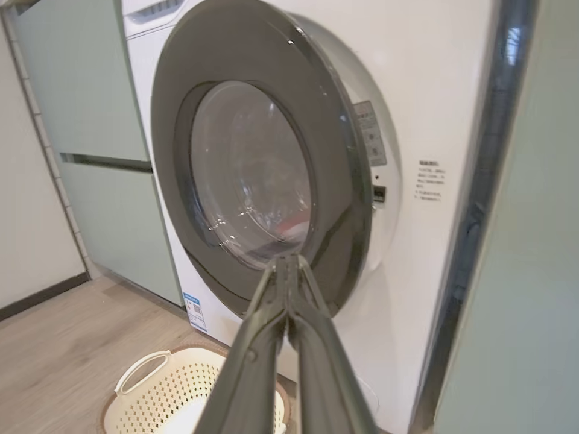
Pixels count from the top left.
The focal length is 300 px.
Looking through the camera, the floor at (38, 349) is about 0.788 m away.
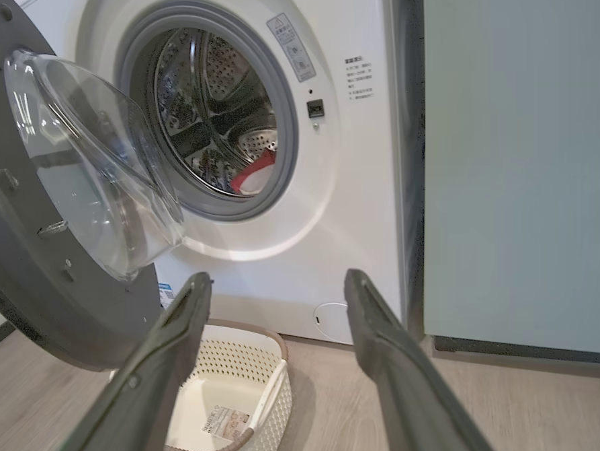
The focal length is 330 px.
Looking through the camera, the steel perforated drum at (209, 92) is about 0.806 m away.
